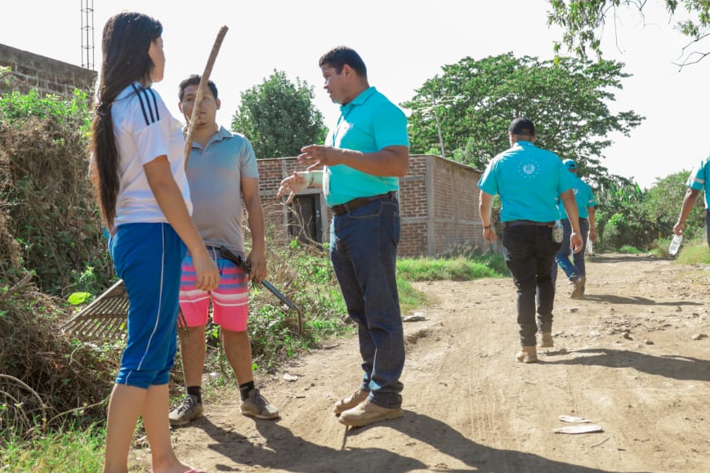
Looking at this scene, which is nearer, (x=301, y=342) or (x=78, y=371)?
(x=78, y=371)

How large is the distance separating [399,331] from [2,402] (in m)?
2.48

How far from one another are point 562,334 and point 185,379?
4309 mm

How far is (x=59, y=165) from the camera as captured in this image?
7.53 metres

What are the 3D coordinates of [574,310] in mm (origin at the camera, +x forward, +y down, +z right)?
(9317, 930, 2780)

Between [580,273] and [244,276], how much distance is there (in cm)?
749

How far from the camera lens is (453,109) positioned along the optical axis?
39373 mm

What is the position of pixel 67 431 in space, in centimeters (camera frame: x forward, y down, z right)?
(442, 116, -170)

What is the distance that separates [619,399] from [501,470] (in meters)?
1.55

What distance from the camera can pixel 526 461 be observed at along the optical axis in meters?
3.50

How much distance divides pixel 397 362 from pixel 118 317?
1696 millimetres

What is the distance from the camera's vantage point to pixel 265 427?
438 centimetres

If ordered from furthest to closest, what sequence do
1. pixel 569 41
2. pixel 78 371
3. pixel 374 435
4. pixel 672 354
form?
1. pixel 569 41
2. pixel 672 354
3. pixel 78 371
4. pixel 374 435

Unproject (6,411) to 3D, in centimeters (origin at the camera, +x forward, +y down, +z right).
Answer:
(433, 101, -202)

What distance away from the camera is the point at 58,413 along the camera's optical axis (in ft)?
14.8

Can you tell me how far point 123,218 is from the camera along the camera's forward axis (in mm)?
3078

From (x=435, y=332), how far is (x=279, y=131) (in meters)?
31.0

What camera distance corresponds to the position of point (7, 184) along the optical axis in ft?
22.9

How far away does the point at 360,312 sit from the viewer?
14.5 feet

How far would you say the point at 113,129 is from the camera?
306cm

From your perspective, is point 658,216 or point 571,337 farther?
point 658,216

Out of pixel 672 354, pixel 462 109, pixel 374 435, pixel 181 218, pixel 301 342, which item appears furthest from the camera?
pixel 462 109

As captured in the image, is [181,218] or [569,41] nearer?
[181,218]
